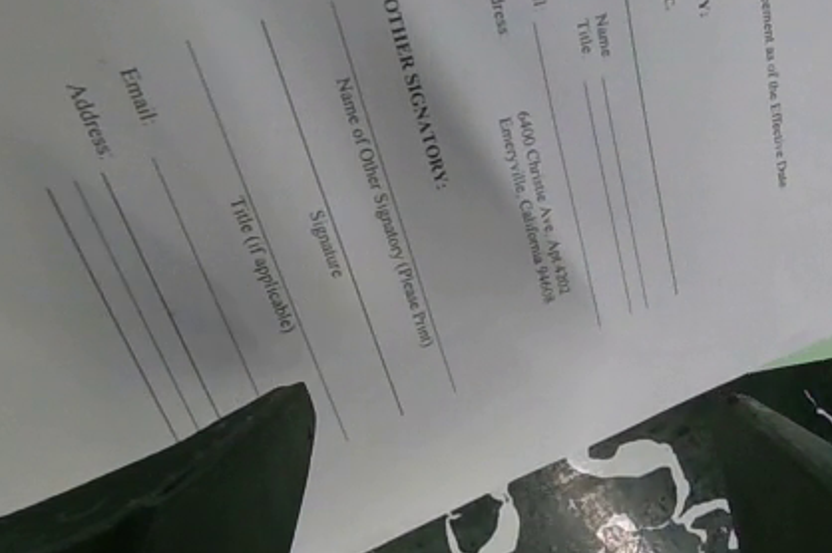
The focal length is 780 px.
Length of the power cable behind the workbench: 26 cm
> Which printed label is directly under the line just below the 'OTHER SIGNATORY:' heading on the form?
Name of Other Signatory (Please Print)
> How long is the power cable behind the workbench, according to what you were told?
26 cm
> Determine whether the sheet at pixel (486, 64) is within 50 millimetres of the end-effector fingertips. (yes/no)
no
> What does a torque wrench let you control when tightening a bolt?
It lets you control how much twisting force is applied to the bolt.
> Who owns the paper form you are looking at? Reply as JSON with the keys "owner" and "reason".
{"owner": null, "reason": "I can't tell from the photo who owns the paper."}
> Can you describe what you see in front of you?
A white printed form with blank lines for details such as a signature, email and address fills most of the view, turned so its text runs steeply downwards. Two dark gripper fingers reach in from the bottom edge. Below the paper is a dark, shiny surface with white curving markings, and a bit of pale green shows at the right.
